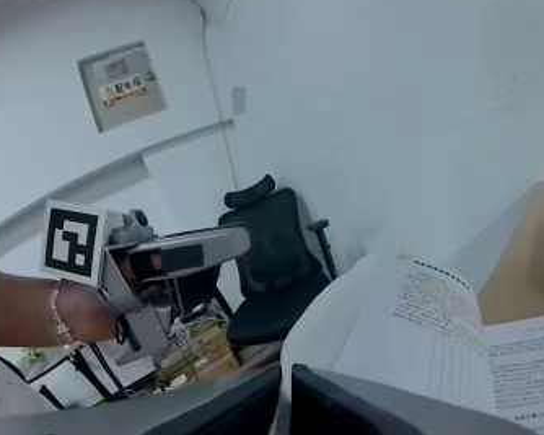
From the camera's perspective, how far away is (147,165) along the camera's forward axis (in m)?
1.466

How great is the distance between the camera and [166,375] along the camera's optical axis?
122.2cm

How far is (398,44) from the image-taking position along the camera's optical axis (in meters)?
0.671

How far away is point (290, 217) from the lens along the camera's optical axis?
1.433 m

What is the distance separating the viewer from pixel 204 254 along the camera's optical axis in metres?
0.200

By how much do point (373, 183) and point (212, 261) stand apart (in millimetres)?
973

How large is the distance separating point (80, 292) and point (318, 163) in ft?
4.011

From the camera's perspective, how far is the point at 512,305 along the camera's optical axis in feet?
0.686

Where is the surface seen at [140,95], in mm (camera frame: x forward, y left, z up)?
(1425, 834, 788)

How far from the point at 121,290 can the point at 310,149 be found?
1226mm

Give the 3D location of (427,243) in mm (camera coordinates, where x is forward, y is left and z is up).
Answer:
(883, -630, -95)

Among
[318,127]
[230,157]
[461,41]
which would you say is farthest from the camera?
[230,157]

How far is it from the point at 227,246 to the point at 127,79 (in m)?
1.742

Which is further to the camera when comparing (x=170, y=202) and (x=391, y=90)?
(x=170, y=202)

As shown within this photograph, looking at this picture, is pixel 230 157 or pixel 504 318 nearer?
pixel 504 318

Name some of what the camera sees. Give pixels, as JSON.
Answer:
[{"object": "printed leaves", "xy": [487, 347]}]

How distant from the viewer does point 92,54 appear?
1.263m

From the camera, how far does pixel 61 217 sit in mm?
173
